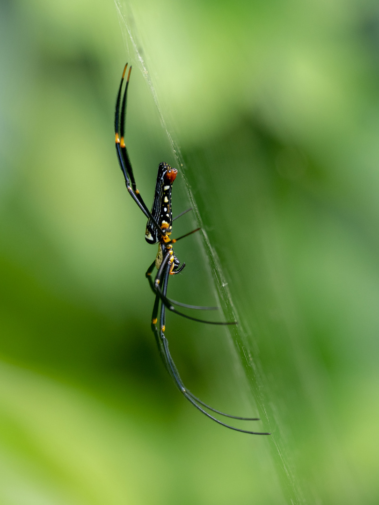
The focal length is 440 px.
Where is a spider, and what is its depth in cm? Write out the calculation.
Location: (163, 257)
Opposite edges: (125, 68), (215, 422)
Span in pixels = √((215 − 125)² + (422 − 68)²) = 365 px
Physical span ≈ 12.8 cm
Distance = focal length × physical span ÷ span in pixels = 440 × 12.8 ÷ 365 = 15.4 cm
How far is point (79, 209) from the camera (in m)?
0.174
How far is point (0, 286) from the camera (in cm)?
16.4
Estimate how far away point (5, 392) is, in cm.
14.7
